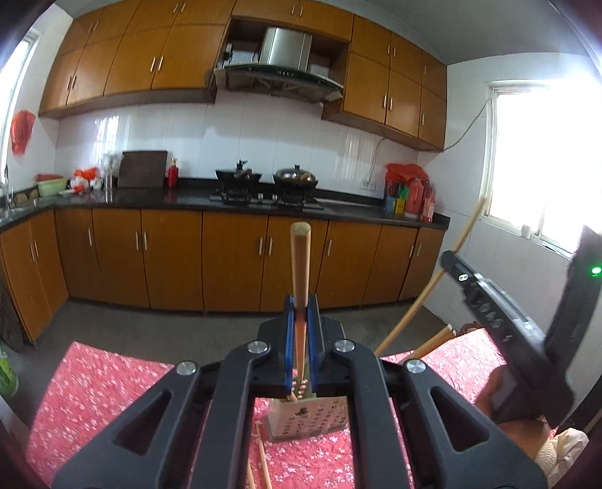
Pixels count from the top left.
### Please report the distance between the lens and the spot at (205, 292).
About 1.37 m.

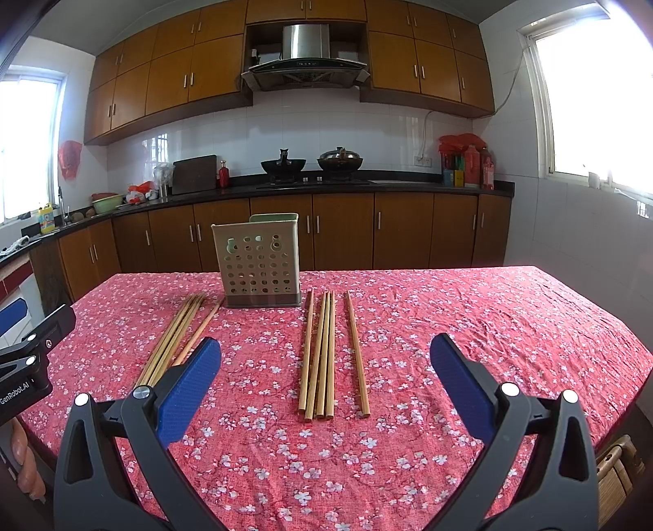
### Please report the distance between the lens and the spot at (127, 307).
About 0.38 m.

